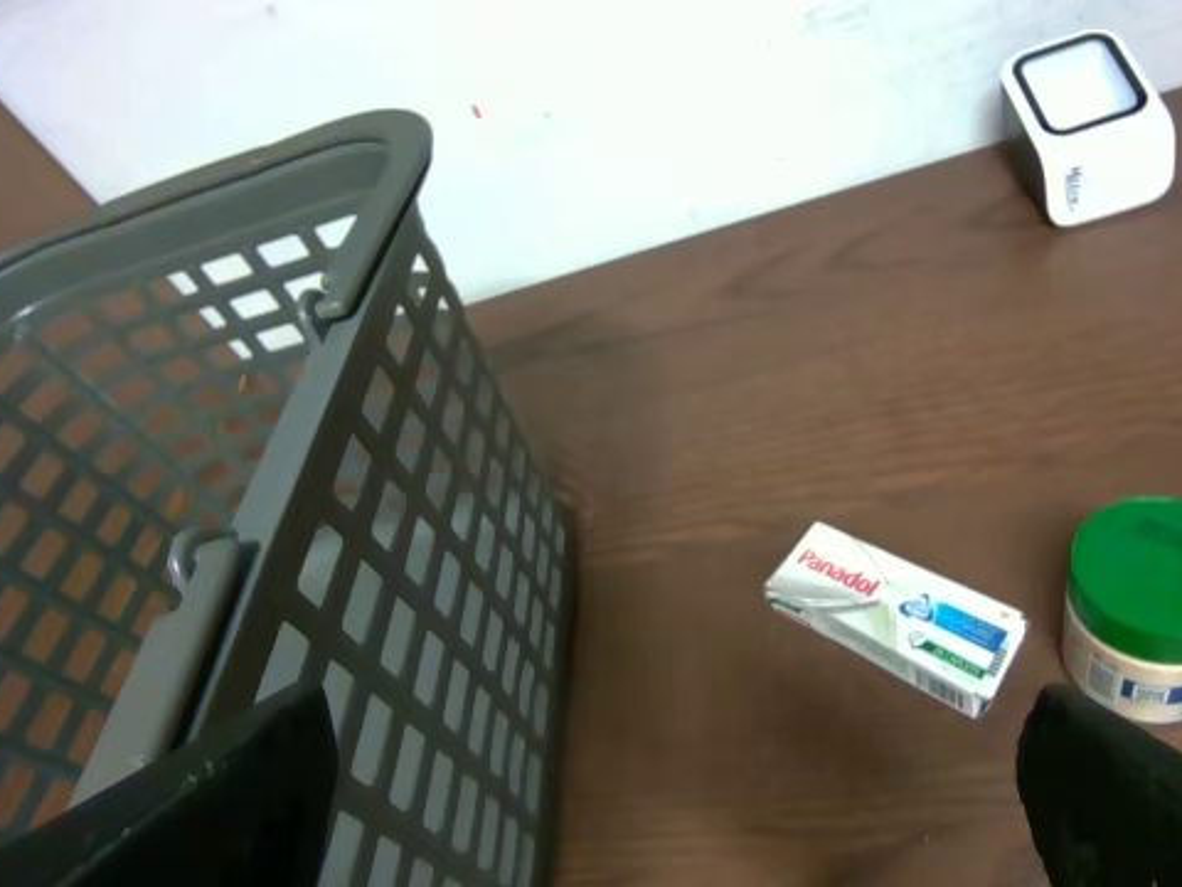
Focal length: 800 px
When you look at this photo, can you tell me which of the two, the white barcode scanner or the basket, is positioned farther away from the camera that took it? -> white barcode scanner
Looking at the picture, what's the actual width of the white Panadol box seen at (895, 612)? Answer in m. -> 0.053
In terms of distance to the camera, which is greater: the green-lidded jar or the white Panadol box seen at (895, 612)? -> white Panadol box
